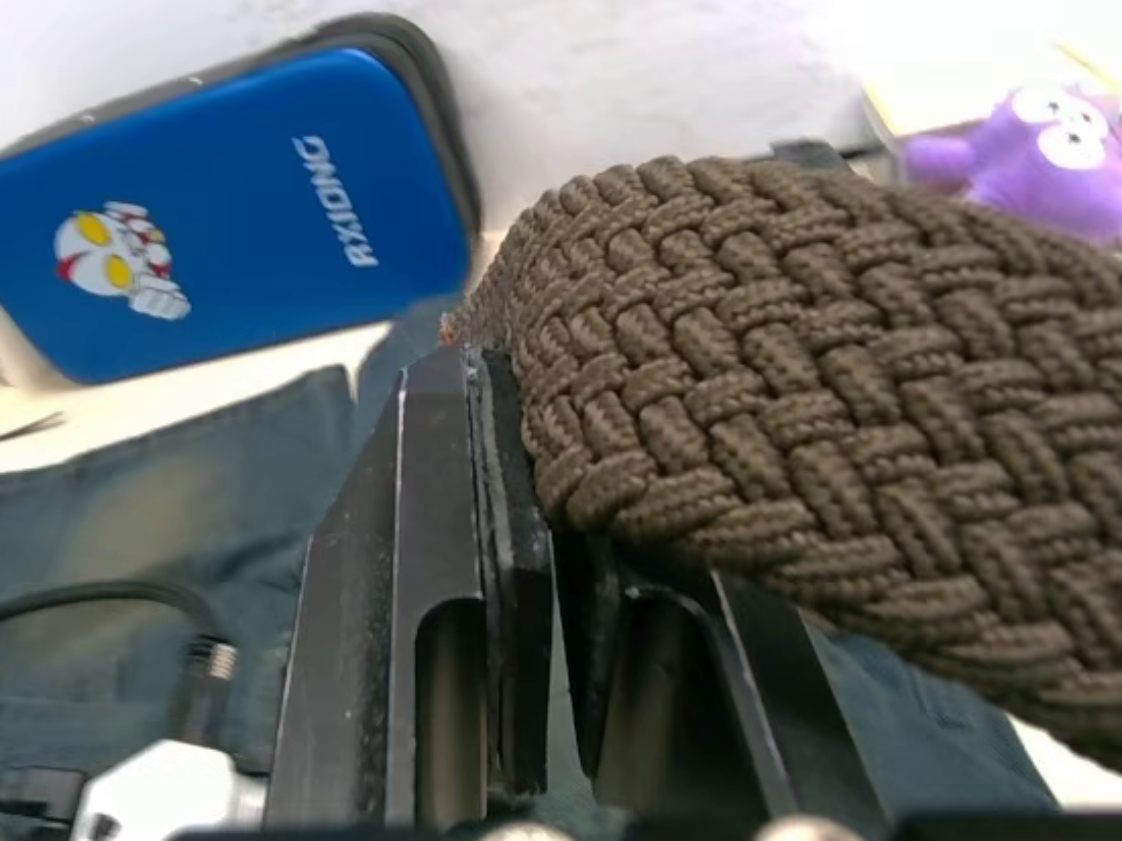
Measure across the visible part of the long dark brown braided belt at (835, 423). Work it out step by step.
Physical size ~ 3.2 cm
Endpoints: (766, 585), (933, 200)
Size in pixels = sqrt((933 - 766)**2 + (585 - 200)**2) = 420 px
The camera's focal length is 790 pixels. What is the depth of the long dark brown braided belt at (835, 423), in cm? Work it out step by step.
Depth = focal length * physical size / size in pixels = 790 * 3.2 / 420 = 6.0 cm
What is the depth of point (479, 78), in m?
0.644
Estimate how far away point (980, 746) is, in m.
0.238
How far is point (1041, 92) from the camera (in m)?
0.457
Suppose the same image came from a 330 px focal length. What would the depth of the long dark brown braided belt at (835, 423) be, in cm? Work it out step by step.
Depth = focal length * physical size / size in pixels = 330 * 3.2 / 420 = 2.5 cm
